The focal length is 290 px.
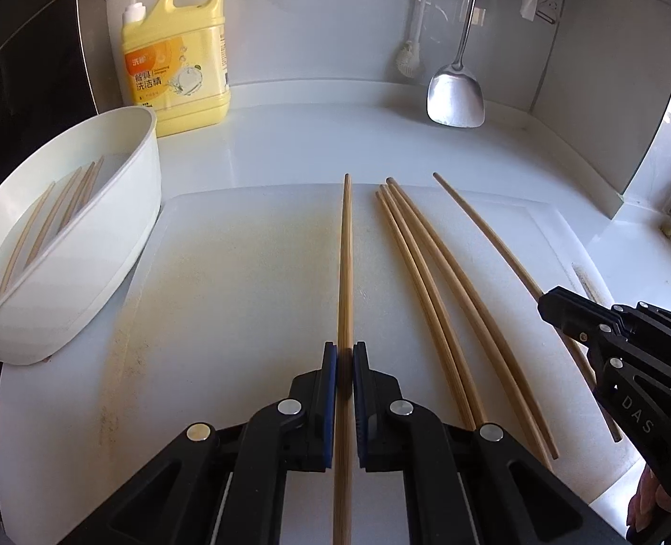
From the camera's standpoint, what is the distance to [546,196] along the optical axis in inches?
11.05

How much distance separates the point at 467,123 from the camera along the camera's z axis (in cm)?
35.6

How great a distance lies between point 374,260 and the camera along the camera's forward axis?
0.601 feet

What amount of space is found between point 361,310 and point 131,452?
0.497 feet

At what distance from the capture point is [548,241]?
0.21m

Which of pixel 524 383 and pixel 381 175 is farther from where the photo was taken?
pixel 381 175

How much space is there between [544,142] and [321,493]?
1.960 ft

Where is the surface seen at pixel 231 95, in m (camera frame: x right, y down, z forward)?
(-0.159, -0.267, 0.362)

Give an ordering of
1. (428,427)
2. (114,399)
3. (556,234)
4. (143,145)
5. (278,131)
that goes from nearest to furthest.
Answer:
(428,427) → (114,399) → (143,145) → (556,234) → (278,131)

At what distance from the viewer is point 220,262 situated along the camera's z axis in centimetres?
17.8

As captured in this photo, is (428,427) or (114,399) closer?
(428,427)

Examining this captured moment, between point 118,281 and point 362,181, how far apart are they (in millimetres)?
217

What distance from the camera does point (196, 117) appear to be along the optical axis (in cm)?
31.7

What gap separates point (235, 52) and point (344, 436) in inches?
18.36

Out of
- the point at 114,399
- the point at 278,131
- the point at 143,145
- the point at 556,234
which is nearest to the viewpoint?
the point at 114,399

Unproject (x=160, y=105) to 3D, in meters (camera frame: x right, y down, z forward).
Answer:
(-0.229, -0.218, 0.282)

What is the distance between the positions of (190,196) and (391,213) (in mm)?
168

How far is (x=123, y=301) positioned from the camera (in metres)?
0.16

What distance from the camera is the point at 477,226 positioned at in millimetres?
213

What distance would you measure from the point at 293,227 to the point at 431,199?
11.8 cm

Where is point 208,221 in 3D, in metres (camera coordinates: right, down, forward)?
(-0.095, -0.038, 0.201)

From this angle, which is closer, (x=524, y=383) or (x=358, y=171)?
(x=524, y=383)

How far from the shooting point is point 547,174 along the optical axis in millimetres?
323
